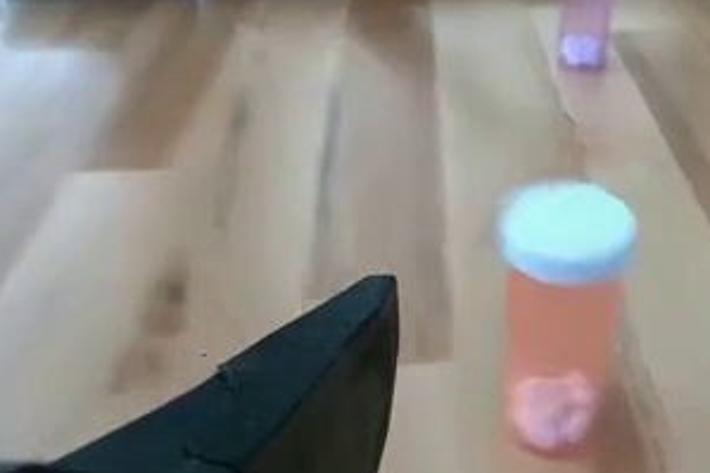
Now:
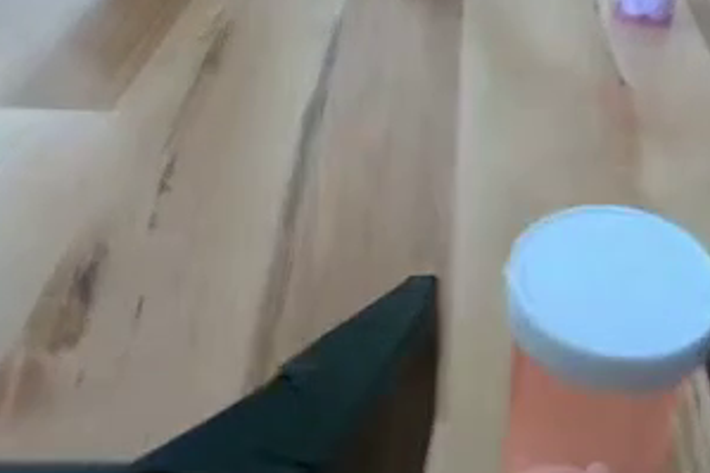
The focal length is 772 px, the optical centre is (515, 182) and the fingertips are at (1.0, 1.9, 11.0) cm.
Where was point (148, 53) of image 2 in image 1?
[183, 122]
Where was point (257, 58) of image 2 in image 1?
[273, 119]
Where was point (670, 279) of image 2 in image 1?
[607, 214]
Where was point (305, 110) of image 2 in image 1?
[318, 158]
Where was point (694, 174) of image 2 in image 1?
[631, 186]
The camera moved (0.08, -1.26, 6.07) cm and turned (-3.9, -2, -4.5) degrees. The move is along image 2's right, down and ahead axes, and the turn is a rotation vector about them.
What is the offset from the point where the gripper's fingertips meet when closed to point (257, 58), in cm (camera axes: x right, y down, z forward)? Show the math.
Same point in image 1: (273, 119)
Lens distortion: small
Corrected for the turn = (273, 119) rotated by (3.9, 2, 4.5) degrees = (308, 49)
Parallax in x = 308 - 257 = 51 px
Pixels from centre = 308 - 515 = -207 px
Depth = (focal length * move right - pixels from centre * move ahead) / parallax = (772 * 0.08 - (-207) * 6.07) / 51 = (61.76 - (-1256.49)) / 51 = 1318.25 / 51 = 25.8 cm
Right of the camera = (x - centre x) * depth / focal length = (257 - 515) * 25.8 / 772 = -8.6 cm
Down from the camera = (y - centre y) * depth / focal length = (58 - 182) * 25.8 / 772 = -4.1 cm
From the fingertips = (right, down, depth) - fingertips = (-8.6, -4.1, 25.8) - (1.0, 1.9, 11.0) = (-9.6, -6.0, 14.8) cm
Is that point where the fingertips would close? no
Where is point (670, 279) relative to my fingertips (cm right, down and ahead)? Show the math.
Same point in image 1: (607, 214)
Lens distortion: small
Corrected for the turn = (607, 214) rotated by (3.9, 2, 4.5) degrees = (634, 170)
Parallax in y = 170 - 279 = -109 px
Pixels from centre = 170 - 182 = -12 px
Depth = (focal length * move down - pixels from centre * move ahead) / parallax = (772 * (-1.26) - (-12) * 6.07) / (-109) = (-972.72 - (-72.84)) / (-109) = -899.88 / (-109) = 8.3 cm
Right of the camera = (x - centre x) * depth / focal length = (670 - 515) * 8.3 / 772 = 1.7 cm
Down from the camera = (y - centre y) * depth / focal length = (279 - 182) * 8.3 / 772 = 1.0 cm
From the fingertips = (right, down, depth) - fingertips = (1.7, 1.0, 8.3) - (1.0, 1.9, 11.0) = (0.7, -0.9, -2.7) cm
Is that point where the fingertips would close? maybe
